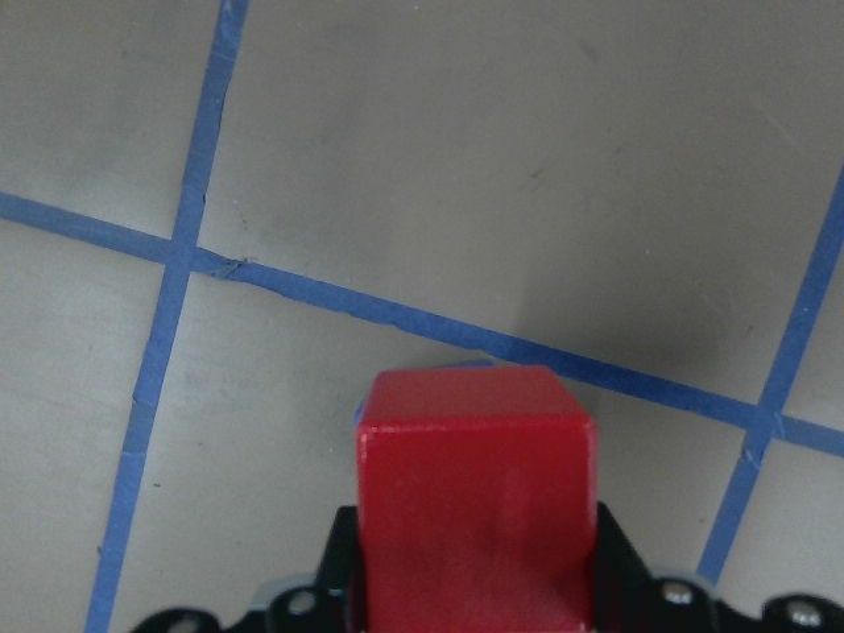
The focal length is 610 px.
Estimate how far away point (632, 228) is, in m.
0.232
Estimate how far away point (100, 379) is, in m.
0.246
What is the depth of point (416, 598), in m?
0.129
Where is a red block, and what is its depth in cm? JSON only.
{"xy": [479, 511], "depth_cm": 12.7}
